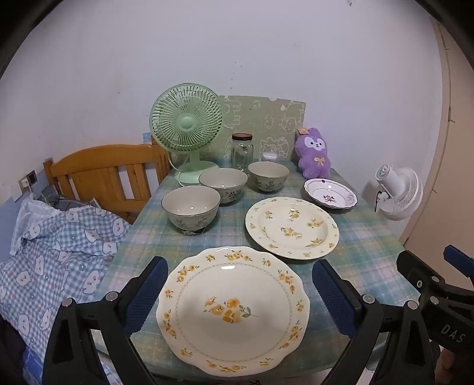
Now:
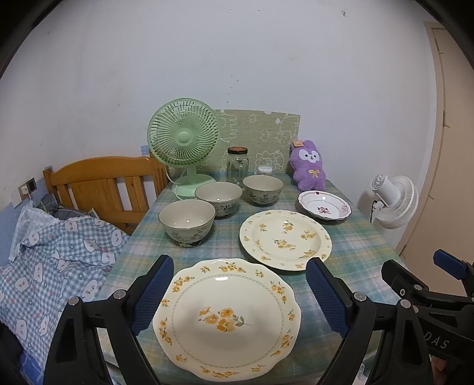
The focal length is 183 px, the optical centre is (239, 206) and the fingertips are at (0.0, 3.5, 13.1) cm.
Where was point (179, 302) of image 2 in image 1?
[183, 292]
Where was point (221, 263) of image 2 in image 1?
[226, 251]
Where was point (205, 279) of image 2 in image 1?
[210, 267]
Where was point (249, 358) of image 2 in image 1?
[256, 351]
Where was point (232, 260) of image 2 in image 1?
[237, 248]
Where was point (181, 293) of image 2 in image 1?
[185, 283]
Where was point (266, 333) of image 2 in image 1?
[274, 325]
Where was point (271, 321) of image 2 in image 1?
[279, 312]
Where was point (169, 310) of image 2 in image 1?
[173, 301]
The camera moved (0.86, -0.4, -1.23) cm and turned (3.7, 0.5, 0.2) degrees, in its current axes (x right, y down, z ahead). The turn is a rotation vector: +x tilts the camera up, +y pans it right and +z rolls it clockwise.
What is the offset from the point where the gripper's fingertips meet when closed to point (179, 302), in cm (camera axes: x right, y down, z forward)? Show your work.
In image 1: (183, 292)
Lens distortion: too large to triangulate
Depth: about 25.5 cm
Right of the camera: about -9.6 cm
Down from the camera: about 15.4 cm
From the fingertips = (right, down, depth) - fingertips = (-9.6, 15.4, 25.5) - (0.0, 3.5, 13.1) = (-9.6, 11.9, 12.4) cm
Is that point where the fingertips would close? no
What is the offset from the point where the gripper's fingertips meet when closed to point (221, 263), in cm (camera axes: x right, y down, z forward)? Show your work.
In image 1: (226, 251)
Lens distortion: small
With the camera's turn undone = (226, 251) rotated by (-3.7, -0.5, -0.2) degrees = (224, 264)
Parallax in x = 224 - 221 = 3 px, too small to triangulate
Depth: about 31.7 cm
Right of the camera: about -3.2 cm
Down from the camera: about 10.3 cm
From the fingertips = (right, down, depth) - fingertips = (-3.2, 10.3, 31.7) - (0.0, 3.5, 13.1) = (-3.2, 6.8, 18.6) cm
Is that point where the fingertips would close? no
